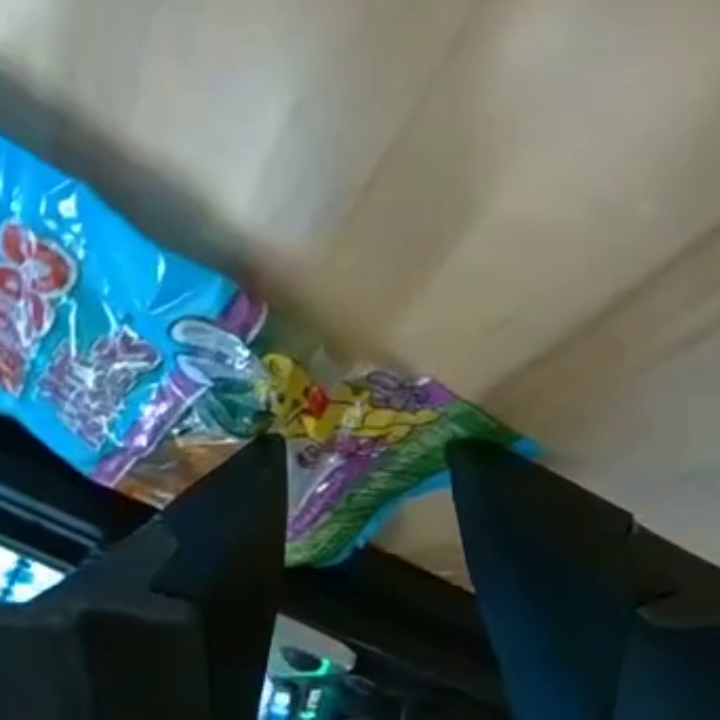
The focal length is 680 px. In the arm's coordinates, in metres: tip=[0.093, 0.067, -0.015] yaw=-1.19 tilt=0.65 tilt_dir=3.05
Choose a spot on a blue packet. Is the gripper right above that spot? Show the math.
Blue packet: at (55, 323)
Where the gripper would land: (389, 456)
Gap right in the image ≈ -0.051 m
Gap up in the image ≈ 0.020 m
Image right, in the arm's axes = (cos(yaw), sin(yaw)) = (cos(-1.19), sin(-1.19)) = (0.372, -0.928)
Image up, in the arm's axes = (-sin(yaw), cos(yaw)) = (0.928, 0.372)
Move = gap right * image right + gap up * image up = -0.051 * (0.372, -0.928) + 0.020 * (0.928, 0.372) = (0.000, 0.055) m
Goal = tip + move = (0.093, 0.067) + (0.000, 0.055) = (0.093, 0.122) m
Distance to move = sqrt(0.000^2 + 0.055^2) = 0.055 m
Lined up (within 0.02 m)? 0.055 >= 0.02, so no
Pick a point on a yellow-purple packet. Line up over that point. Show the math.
Yellow-purple packet: at (369, 436)
Where the gripper would land: (389, 456)
Gap right in the image ≈ -0.004 m
Gap up in the image ≈ 0.005 m
Image right, in the arm's axes = (cos(yaw), sin(yaw)) = (cos(-1.19), sin(-1.19)) = (0.372, -0.928)
Image up, in the arm's axes = (-sin(yaw), cos(yaw)) = (0.928, 0.372)
Move = gap right * image right + gap up * image up = -0.004 * (0.372, -0.928) + 0.005 * (0.928, 0.372) = (0.003, 0.006) m
Goal = tip + move = (0.093, 0.067) + (0.003, 0.006) = (0.096, 0.073) m
Distance to move = sqrt(0.003^2 + 0.006^2) = 0.007 m
Lined up to begin with (within 0.02 m)? 0.007 < 0.02, so yes
